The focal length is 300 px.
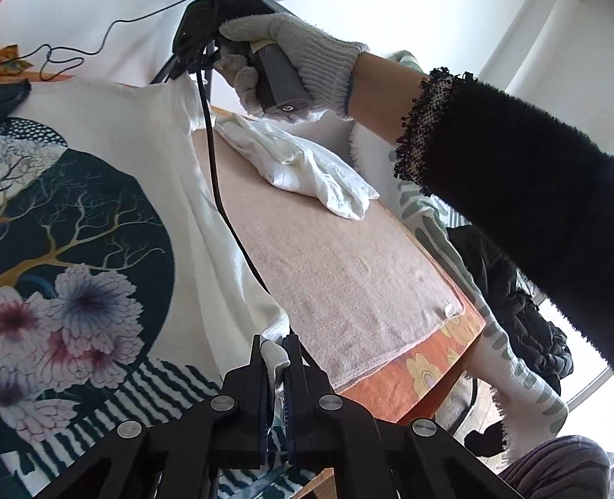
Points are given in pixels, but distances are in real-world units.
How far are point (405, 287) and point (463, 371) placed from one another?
33.5 cm

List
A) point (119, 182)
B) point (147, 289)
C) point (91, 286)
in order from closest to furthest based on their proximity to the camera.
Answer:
point (91, 286), point (147, 289), point (119, 182)

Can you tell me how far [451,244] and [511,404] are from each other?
391 millimetres

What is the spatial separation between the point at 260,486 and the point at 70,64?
0.64 m

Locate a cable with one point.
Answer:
(213, 165)

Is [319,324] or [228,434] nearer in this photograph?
[228,434]

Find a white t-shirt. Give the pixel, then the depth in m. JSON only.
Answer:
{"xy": [105, 136], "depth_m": 0.250}

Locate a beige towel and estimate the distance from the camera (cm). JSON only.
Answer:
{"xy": [345, 278], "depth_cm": 30.4}

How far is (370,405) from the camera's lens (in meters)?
0.19

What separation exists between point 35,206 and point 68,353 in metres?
0.12

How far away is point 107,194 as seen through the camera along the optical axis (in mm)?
193

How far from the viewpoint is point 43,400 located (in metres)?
0.08

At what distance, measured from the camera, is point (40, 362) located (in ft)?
0.28

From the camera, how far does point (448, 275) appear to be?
639 mm

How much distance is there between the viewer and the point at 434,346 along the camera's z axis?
31.4 centimetres

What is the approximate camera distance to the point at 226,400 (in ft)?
0.24

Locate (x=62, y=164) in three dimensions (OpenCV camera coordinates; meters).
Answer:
(-0.202, -0.076, 0.184)

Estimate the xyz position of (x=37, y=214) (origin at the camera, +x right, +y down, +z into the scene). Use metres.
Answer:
(-0.175, -0.026, 0.139)

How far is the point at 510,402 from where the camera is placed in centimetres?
46.4

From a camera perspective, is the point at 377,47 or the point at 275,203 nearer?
the point at 275,203
